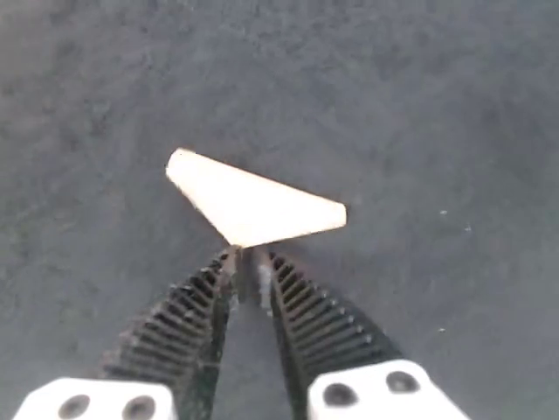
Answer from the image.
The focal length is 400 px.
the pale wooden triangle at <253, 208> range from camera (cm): 12
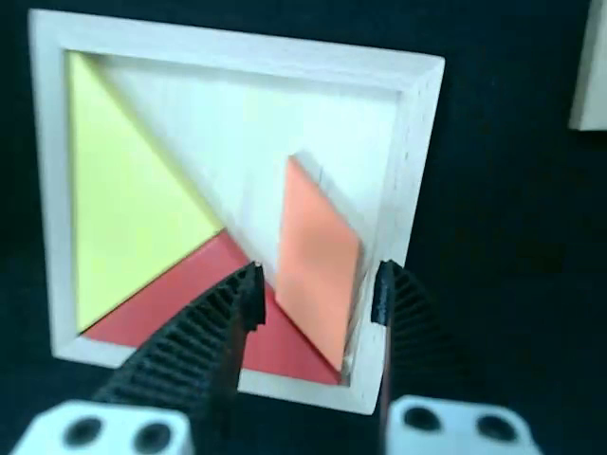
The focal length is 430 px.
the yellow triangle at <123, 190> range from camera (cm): 15
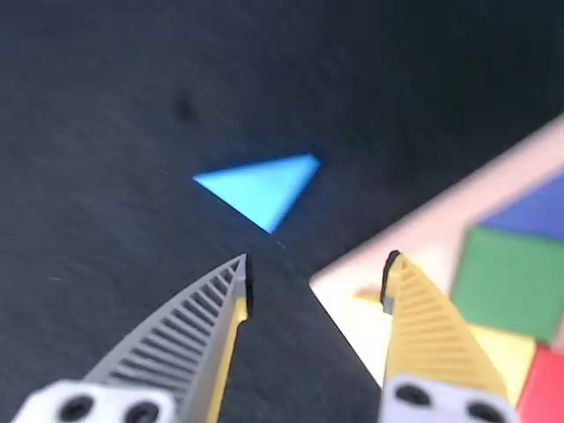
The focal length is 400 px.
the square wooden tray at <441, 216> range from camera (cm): 14
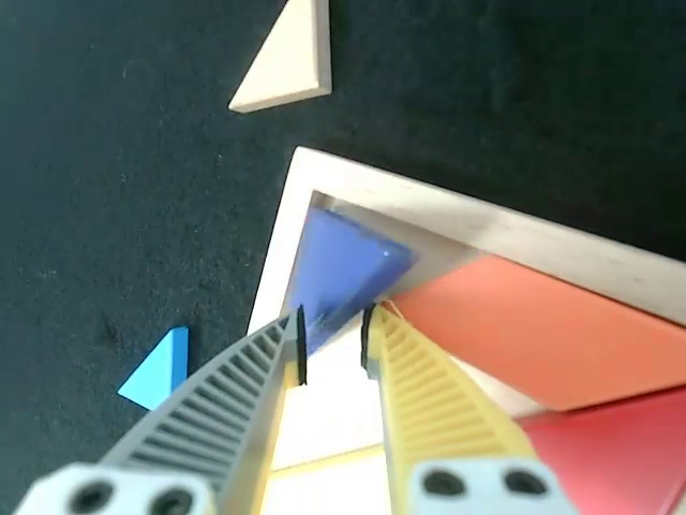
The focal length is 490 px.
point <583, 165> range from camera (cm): 11
